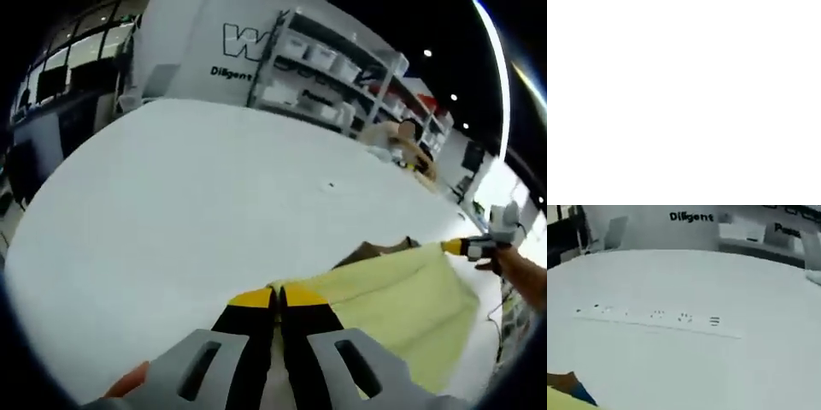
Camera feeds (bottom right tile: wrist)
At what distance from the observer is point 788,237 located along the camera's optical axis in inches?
82.03

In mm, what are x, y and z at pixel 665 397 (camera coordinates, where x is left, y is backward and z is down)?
(15, -153, 78)

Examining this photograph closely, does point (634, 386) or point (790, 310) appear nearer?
point (634, 386)

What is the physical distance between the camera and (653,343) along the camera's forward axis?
8.78 inches

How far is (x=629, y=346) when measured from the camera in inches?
8.56

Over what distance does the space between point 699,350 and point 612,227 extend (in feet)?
7.024

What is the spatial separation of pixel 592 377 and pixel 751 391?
0.522 ft

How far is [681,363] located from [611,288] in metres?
0.270

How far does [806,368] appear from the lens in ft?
0.630

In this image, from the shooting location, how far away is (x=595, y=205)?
1959 millimetres

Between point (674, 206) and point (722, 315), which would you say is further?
point (674, 206)

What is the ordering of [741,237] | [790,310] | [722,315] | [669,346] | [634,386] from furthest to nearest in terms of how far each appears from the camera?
[741,237]
[790,310]
[722,315]
[669,346]
[634,386]

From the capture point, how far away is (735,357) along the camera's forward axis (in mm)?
205

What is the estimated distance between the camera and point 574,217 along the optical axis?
1.970 m

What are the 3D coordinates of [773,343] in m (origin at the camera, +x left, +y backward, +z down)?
(-0.121, -0.234, 0.041)

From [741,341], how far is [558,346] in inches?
9.46

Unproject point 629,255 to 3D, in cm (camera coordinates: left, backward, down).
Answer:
(20.5, -72.5, -21.5)

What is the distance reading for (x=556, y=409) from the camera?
0.116m

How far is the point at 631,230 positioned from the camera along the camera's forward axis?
2.202m

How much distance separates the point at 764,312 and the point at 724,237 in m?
1.584

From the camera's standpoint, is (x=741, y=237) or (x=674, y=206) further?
(x=674, y=206)

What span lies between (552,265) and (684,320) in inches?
87.36

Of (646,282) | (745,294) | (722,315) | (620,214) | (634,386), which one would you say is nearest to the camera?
(634,386)
